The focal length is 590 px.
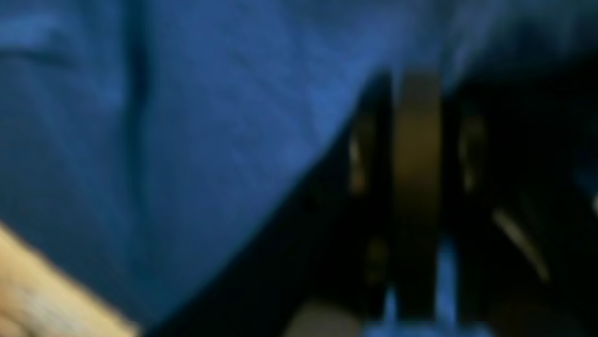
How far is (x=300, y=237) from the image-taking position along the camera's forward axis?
3.13 inches

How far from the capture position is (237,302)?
0.07 metres

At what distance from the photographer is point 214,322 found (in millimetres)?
68

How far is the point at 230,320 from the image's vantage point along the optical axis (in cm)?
6.8
